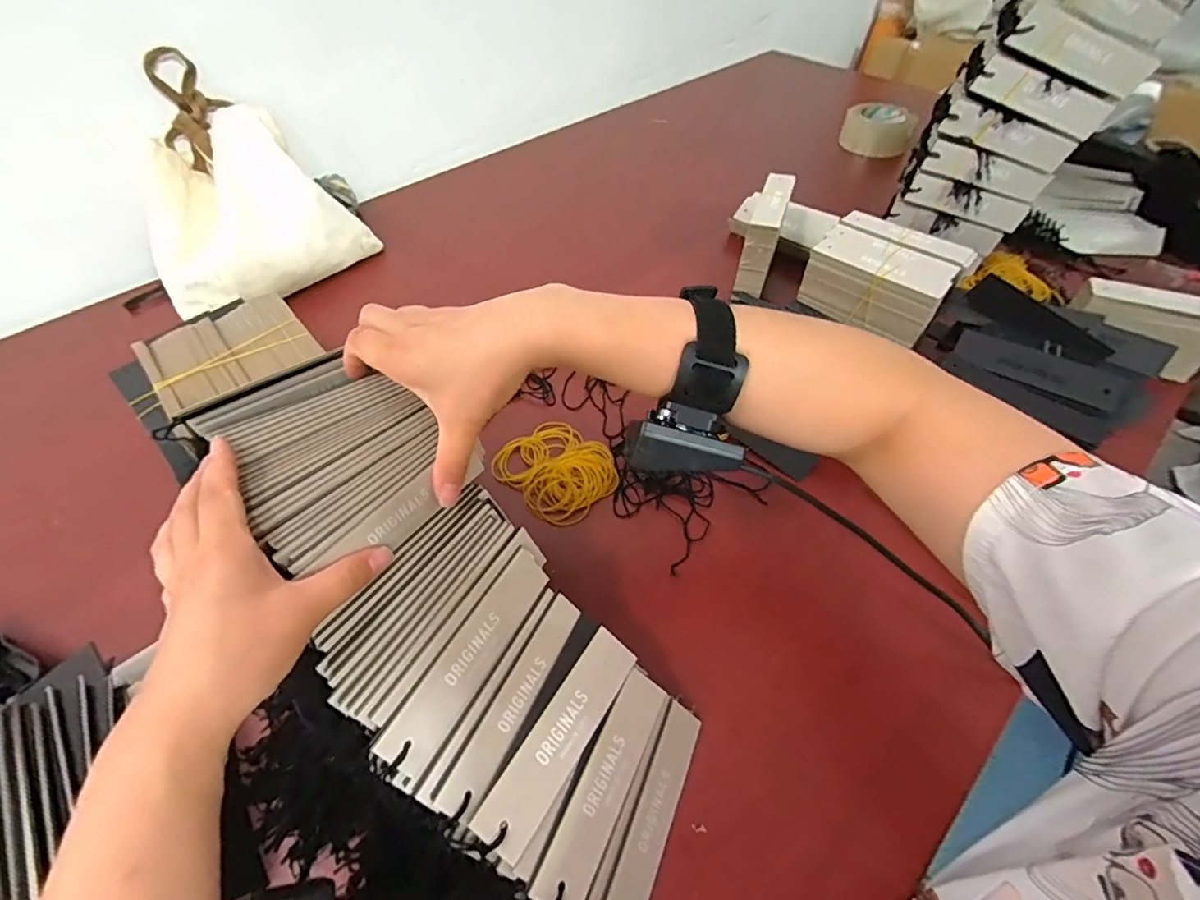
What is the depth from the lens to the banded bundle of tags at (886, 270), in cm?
55.5
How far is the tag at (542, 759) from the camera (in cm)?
29.9
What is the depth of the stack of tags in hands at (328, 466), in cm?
33.2
